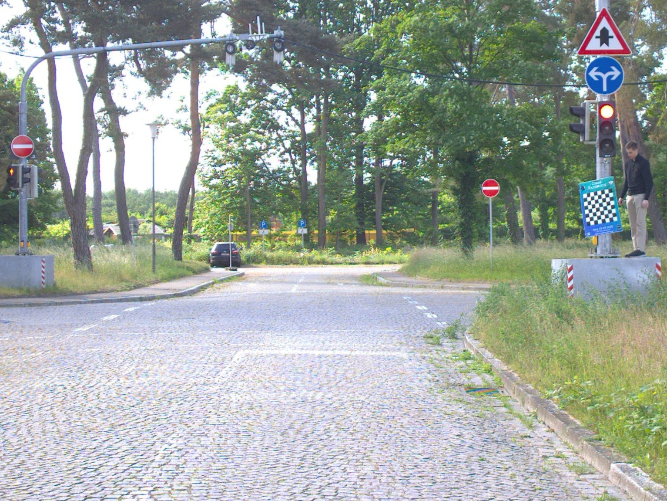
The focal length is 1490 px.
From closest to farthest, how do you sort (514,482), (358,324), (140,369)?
(514,482), (140,369), (358,324)

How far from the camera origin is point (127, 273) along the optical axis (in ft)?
151

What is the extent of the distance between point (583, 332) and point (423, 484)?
6.45m

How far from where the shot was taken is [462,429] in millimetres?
12267

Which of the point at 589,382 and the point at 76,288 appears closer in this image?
the point at 589,382

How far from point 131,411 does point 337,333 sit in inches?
427

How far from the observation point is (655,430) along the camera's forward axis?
1019 cm

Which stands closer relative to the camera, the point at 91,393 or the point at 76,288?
the point at 91,393

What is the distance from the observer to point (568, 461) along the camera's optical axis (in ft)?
35.9

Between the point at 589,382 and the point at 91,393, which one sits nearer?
the point at 589,382

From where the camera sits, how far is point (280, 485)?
934 centimetres

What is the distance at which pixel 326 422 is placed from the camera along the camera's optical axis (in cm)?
1242

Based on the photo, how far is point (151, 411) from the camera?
42.6ft

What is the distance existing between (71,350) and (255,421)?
9495 mm

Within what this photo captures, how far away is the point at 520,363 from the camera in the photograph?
1722 centimetres

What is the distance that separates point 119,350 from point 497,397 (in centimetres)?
717

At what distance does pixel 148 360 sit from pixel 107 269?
2827 cm

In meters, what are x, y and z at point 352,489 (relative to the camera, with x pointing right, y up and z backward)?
(0.12, -1.46, -9.16)

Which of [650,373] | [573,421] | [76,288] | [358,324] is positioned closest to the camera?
[650,373]

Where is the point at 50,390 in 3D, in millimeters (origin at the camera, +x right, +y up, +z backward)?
(-2950, -1440, -15526)

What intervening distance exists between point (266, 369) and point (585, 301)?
4.70 metres

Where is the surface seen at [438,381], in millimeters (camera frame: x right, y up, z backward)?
(1154, -1425, -16368)

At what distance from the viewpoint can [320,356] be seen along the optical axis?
19197 mm
